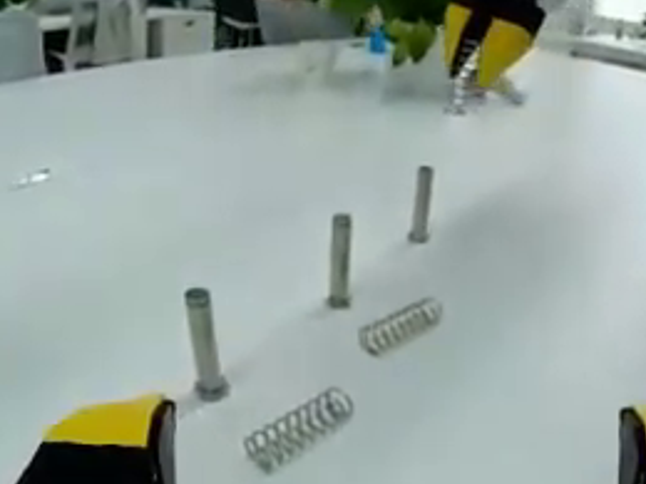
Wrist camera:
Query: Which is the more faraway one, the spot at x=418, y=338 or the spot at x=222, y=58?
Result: the spot at x=222, y=58
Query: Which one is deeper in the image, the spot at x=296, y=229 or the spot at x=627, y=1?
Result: the spot at x=627, y=1
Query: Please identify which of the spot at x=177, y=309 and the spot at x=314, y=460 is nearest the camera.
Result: the spot at x=314, y=460
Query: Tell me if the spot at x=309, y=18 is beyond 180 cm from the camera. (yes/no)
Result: no
